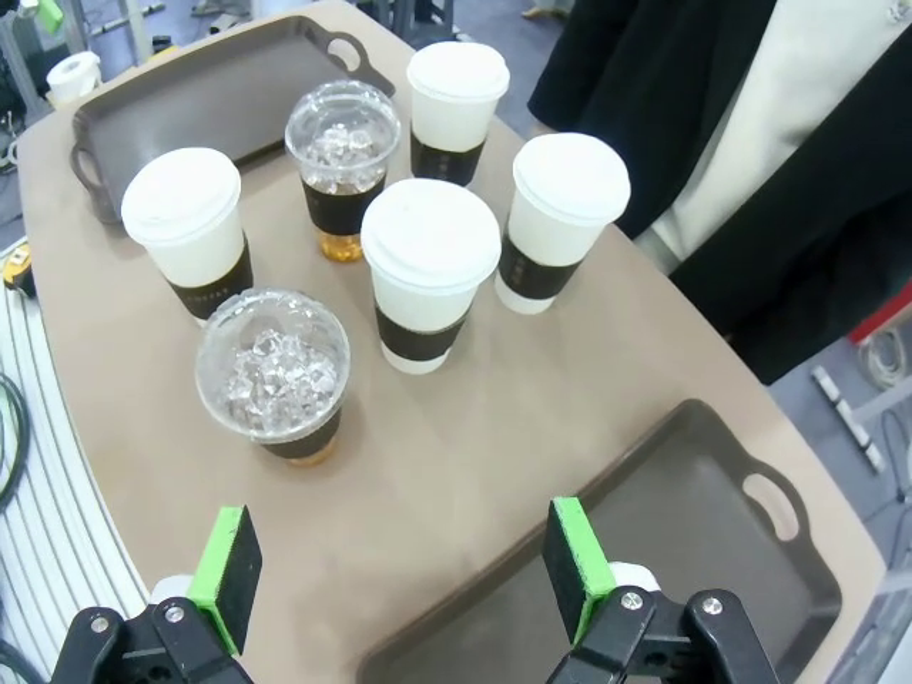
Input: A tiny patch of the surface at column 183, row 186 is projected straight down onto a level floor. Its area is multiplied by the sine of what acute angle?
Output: about 84°
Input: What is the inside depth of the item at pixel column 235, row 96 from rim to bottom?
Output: about 2.4 cm
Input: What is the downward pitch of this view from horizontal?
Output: about 61°
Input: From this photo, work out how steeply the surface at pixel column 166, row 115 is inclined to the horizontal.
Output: about 1°
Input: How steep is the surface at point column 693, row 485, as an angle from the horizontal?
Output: about 1°
